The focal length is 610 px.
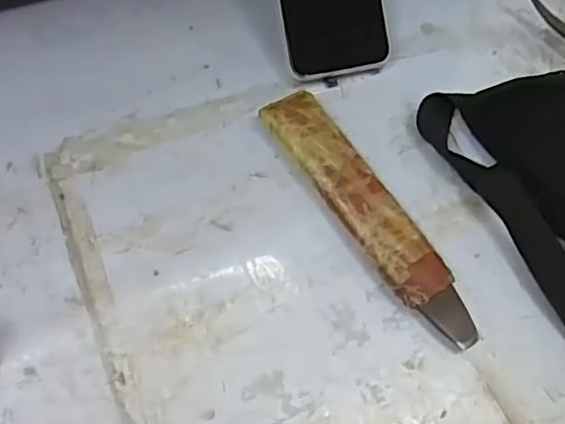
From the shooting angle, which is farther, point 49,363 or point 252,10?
point 252,10

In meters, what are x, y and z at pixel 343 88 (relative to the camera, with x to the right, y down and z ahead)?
(0.042, -0.087, 0.426)

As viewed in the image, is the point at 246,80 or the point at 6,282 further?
the point at 246,80

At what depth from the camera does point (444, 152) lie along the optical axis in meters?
0.395

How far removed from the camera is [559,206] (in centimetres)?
37.4

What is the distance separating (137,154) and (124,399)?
0.151 metres

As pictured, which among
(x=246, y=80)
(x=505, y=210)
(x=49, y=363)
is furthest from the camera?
(x=246, y=80)

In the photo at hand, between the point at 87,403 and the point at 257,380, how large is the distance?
0.294ft

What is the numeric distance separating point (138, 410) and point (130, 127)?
178 mm

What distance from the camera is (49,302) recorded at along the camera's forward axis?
1.126 ft

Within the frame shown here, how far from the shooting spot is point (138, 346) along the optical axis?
1.104 ft

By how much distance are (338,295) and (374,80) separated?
0.533ft

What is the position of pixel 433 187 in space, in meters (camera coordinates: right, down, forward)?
(0.097, -0.016, 0.395)

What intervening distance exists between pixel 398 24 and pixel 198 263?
0.792 ft

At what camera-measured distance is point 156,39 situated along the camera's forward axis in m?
0.431

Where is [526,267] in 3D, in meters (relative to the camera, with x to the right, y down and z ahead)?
(0.145, 0.033, 0.365)

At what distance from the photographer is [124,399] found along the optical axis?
324mm

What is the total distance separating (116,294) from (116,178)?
77 millimetres

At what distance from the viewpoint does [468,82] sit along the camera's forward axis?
432 millimetres

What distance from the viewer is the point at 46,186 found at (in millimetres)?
376

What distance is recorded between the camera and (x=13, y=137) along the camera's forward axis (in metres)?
0.389

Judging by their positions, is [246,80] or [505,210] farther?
[246,80]

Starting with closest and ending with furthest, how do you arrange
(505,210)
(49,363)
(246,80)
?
(49,363) → (505,210) → (246,80)
